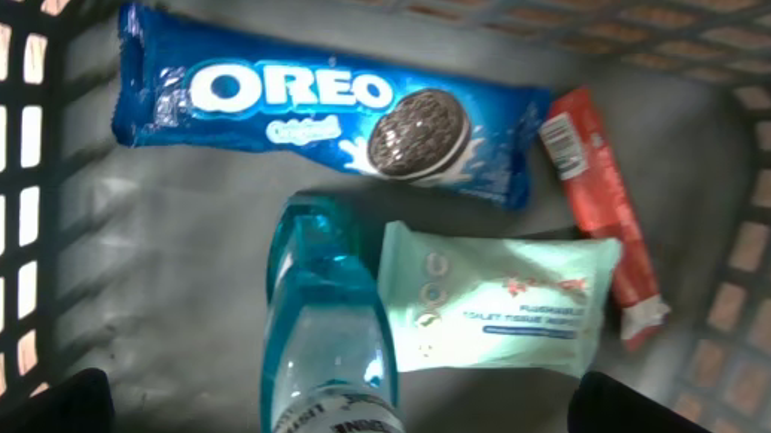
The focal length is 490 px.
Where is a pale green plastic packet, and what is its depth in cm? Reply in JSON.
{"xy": [494, 301], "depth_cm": 23.9}
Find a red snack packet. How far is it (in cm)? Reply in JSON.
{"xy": [570, 131], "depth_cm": 24.5}
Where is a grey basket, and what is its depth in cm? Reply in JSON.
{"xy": [61, 256], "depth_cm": 23.5}
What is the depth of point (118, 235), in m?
0.243
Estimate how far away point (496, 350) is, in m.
0.247
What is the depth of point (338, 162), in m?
0.222
